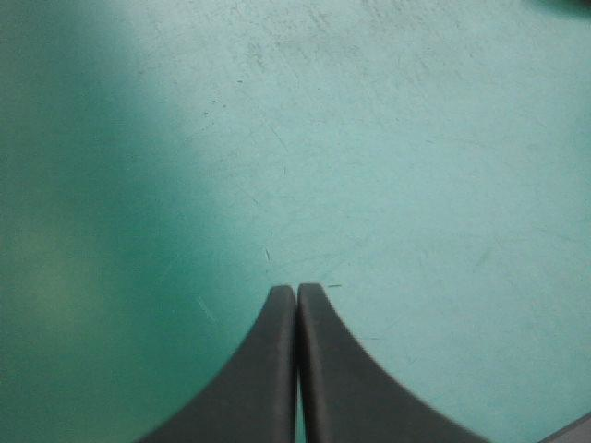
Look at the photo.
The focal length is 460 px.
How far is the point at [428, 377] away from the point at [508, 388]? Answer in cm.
4.5 centimeters.

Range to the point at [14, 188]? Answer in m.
0.368 meters.

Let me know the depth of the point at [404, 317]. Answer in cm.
29.6 centimeters.

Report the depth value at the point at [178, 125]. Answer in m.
0.386 meters.

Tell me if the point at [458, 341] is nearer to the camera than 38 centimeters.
Yes.

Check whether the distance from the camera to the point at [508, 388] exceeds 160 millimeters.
Yes.

